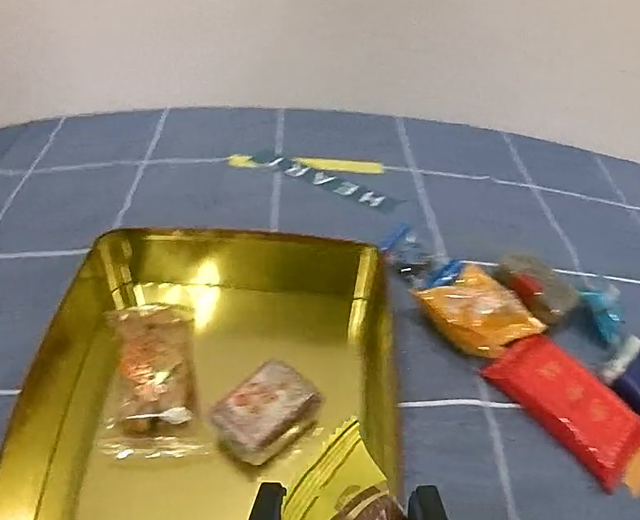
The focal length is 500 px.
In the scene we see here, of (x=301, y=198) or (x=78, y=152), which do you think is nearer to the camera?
(x=301, y=198)

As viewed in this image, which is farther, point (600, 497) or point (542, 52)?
point (542, 52)

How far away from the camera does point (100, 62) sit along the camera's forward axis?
48.6cm

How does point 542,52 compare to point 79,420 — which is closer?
point 79,420

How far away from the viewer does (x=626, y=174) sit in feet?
1.751

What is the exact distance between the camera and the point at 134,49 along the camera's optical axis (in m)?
0.482

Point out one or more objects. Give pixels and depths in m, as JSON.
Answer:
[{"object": "grey sweet", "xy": [539, 288], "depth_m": 0.318}, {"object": "orange packet", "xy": [475, 307], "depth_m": 0.296}, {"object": "red packet", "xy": [568, 402], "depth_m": 0.263}, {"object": "gold tin tray", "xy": [27, 437], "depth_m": 0.198}]

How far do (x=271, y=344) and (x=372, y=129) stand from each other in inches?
11.92

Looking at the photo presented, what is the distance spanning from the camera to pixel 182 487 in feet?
0.730

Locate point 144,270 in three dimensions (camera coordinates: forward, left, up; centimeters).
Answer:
(31.4, 11.4, -0.4)

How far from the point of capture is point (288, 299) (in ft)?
1.057

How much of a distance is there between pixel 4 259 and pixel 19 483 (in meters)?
0.219

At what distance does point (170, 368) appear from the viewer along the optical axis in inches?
10.01

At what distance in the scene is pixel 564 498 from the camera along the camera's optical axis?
0.228 metres

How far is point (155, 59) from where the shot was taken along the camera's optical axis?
49.2cm

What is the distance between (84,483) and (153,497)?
0.040 metres

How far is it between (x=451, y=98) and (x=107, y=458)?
1.597 feet

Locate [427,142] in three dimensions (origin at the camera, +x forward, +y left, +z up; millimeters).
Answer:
(507, -109, 126)
